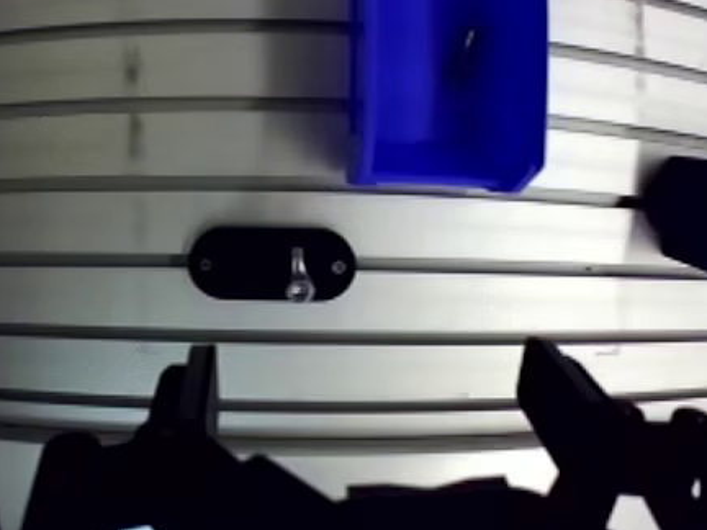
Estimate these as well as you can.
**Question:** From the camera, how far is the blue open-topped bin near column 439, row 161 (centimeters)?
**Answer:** 37.7 centimeters.

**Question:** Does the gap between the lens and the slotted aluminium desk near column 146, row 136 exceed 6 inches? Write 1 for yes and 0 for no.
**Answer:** 1

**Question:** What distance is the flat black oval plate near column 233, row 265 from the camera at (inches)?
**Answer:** 14.9 inches.

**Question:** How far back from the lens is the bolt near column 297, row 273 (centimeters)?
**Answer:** 37.1 centimeters.

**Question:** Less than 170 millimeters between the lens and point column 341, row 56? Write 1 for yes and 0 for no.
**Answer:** 0

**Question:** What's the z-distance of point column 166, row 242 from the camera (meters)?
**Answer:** 0.385 meters.

